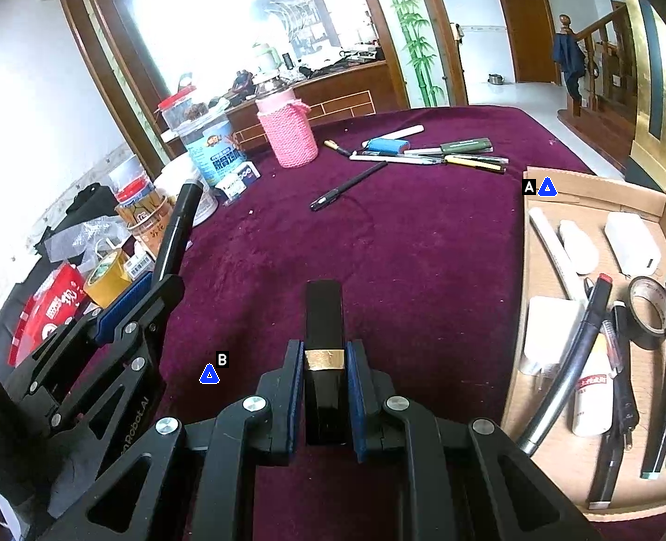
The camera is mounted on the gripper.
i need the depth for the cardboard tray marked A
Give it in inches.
Looks like 9.2 in.
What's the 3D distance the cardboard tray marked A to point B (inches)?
I get 15.3 in.
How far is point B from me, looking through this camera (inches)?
It's 9.1 in away.
